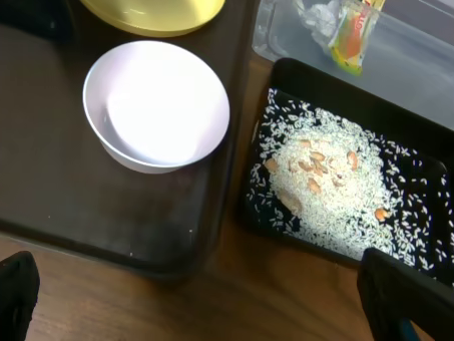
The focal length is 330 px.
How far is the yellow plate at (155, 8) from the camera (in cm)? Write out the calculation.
Real span: about 14.5 cm
Opposite edges: (88, 8), (220, 8)
Apparent span = 220 - 88 = 132 px
Depth = focal length * real span / apparent span = 330 * 14.5 / 132 = 36.2 cm
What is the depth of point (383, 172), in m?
0.36
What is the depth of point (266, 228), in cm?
28.8
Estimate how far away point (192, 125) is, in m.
0.31
